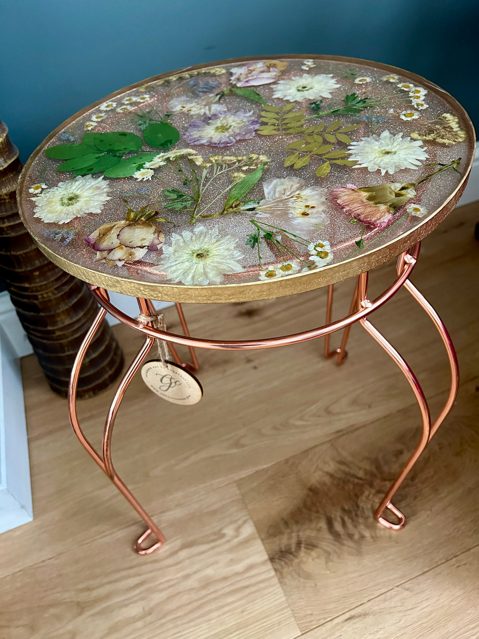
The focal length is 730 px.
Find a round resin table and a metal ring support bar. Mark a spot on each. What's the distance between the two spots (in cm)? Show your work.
Round resin table: pixel (248, 205), depth ≈ 54.6 cm
Metal ring support bar: pixel (269, 340), depth ≈ 52.8 cm
Gap across the image ≈ 10.1 cm
Depth gap = 54.6 - 52.8 = 1.8 cm
Straight-line distance = √(gap across the image² + depth gap²) = √(10.1² + 1.8²) = 10.3 cm
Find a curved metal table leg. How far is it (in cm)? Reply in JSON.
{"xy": [414, 387], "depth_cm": 58.5}
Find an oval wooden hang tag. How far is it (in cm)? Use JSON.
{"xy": [171, 382], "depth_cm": 60.5}
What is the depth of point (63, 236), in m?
0.542
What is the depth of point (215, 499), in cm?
77.8
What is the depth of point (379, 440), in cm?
80.7
